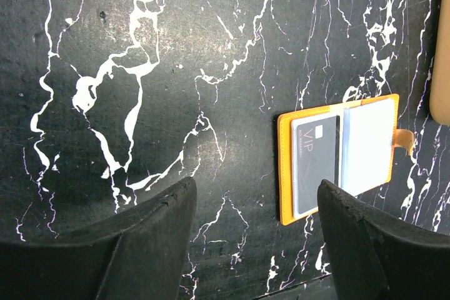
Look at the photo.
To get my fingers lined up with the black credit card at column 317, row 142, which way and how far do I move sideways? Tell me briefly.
2 inches to the right.
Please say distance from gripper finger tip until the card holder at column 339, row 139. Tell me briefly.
5 inches from the fingertips.
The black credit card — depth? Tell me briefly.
Approximately 10 inches.
